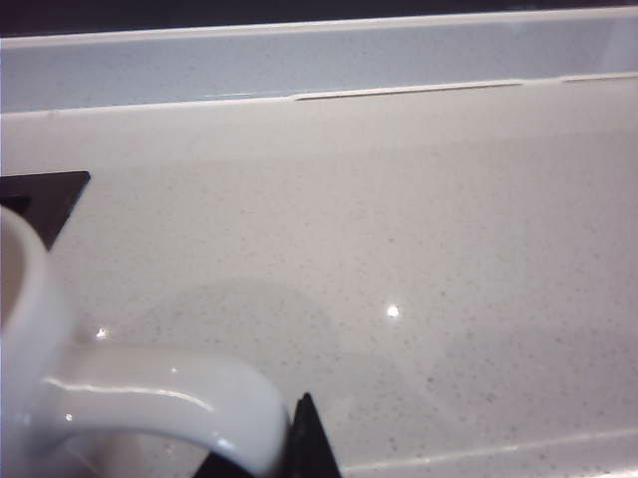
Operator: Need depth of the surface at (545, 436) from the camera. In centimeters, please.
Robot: 15.1cm
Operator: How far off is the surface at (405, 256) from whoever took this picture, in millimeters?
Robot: 225mm
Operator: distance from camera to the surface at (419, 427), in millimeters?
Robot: 155mm
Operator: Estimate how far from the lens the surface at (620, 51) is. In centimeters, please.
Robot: 38.3cm
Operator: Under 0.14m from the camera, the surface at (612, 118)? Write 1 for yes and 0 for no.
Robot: 0
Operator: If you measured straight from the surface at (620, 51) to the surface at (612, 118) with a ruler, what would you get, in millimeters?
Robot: 83mm
